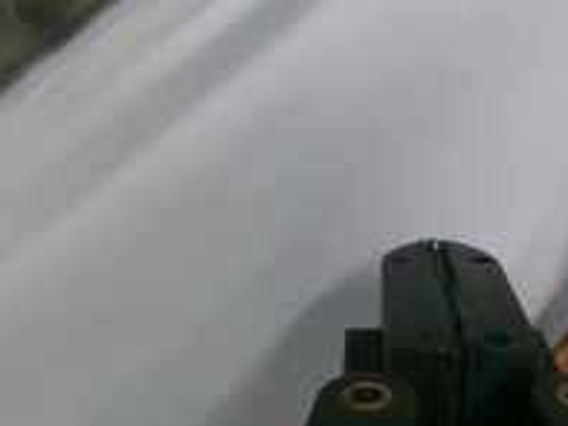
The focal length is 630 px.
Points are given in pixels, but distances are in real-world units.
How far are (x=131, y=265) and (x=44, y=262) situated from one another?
1.7 centimetres

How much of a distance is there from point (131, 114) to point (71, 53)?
2.1cm

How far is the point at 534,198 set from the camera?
0.117 m

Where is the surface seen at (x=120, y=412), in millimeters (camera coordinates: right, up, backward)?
(-28, -36, -114)

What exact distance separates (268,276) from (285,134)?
30 millimetres

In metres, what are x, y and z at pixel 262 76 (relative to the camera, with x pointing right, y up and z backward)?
(-0.004, 0.028, -0.136)

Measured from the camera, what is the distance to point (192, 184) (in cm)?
12.9

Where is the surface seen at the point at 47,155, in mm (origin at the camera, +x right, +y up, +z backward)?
(-47, 11, -136)

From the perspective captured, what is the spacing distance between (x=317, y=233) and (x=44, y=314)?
53 mm

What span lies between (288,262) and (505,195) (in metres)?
0.044

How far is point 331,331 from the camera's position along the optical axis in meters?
0.114

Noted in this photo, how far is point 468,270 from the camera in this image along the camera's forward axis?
8.8 cm

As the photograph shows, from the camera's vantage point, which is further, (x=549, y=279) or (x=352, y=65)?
(x=352, y=65)

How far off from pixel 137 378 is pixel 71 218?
0.115 ft

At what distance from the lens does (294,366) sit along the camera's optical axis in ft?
0.369

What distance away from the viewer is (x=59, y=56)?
0.145 metres

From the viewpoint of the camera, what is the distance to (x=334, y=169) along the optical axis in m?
0.126

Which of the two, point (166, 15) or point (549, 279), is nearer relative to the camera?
point (549, 279)

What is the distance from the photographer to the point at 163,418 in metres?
0.113

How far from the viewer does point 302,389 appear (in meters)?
0.111

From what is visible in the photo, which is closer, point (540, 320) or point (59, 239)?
point (540, 320)
